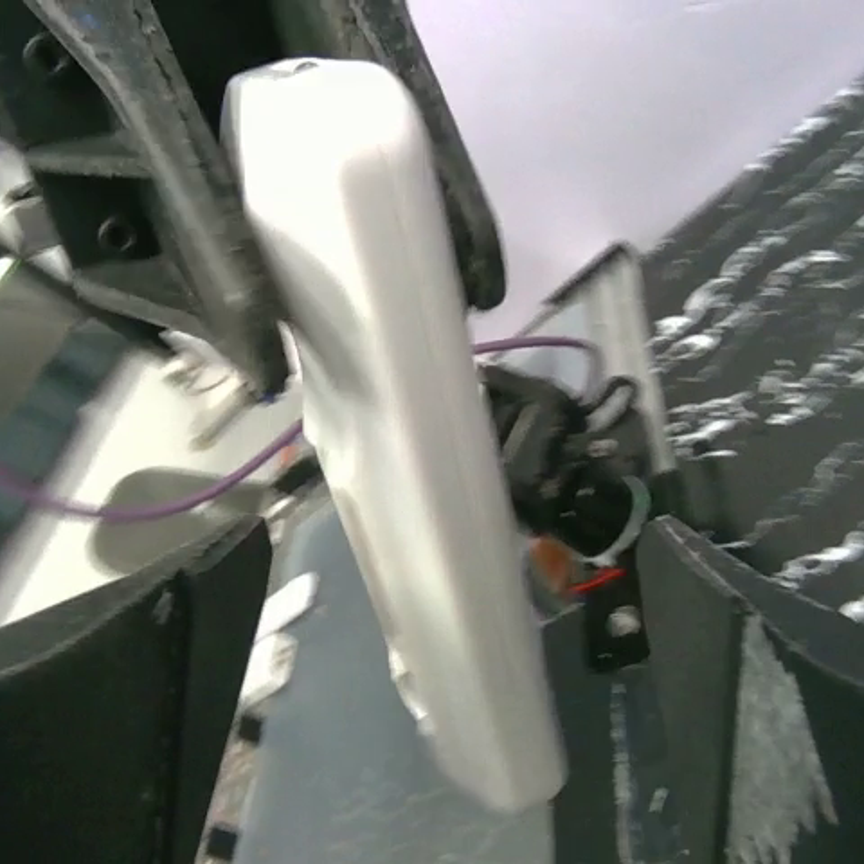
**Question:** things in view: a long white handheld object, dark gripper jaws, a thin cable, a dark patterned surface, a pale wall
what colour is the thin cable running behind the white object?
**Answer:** purple

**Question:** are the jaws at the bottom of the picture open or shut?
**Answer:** open

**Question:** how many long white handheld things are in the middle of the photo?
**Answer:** there's just one.

